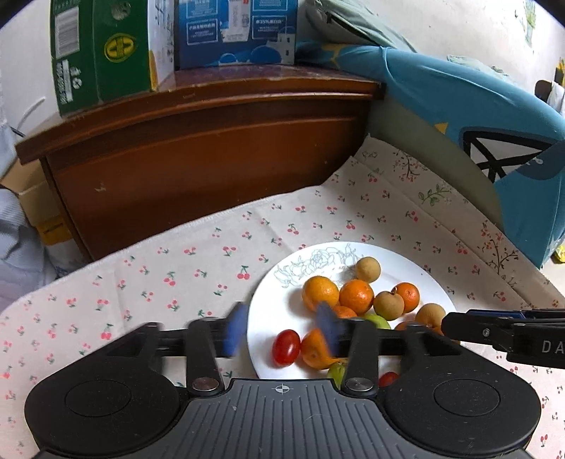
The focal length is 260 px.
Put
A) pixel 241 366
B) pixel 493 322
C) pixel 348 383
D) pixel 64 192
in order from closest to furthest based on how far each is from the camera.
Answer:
1. pixel 348 383
2. pixel 493 322
3. pixel 241 366
4. pixel 64 192

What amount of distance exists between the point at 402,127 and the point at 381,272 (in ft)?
0.690

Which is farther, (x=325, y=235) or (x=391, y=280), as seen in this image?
(x=325, y=235)

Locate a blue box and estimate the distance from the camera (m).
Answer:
(237,31), 0.379 m

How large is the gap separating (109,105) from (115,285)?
193 millimetres

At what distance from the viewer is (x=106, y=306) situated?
22.3 centimetres

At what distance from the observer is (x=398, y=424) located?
1.73 inches

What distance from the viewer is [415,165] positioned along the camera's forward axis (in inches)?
12.07

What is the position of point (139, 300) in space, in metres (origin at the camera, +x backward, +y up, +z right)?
(-0.234, -0.057, -0.145)

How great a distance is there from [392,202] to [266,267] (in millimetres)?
193

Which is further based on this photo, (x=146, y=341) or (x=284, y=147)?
(x=284, y=147)

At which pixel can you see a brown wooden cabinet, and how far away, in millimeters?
[212,159], 313 millimeters

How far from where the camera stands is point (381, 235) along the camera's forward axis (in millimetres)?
328

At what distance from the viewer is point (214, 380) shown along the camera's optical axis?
0.063 meters

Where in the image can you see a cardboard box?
(31,197)

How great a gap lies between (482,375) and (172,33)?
613mm

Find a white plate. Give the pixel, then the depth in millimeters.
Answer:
(420, 272), 264 millimeters

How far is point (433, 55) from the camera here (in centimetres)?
67.8

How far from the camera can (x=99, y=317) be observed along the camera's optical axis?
8.39 inches

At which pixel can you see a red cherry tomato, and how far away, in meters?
(285, 347), 0.186 meters

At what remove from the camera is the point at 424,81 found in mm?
252

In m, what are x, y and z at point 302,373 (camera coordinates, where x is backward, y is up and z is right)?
(-0.190, -0.101, 0.016)
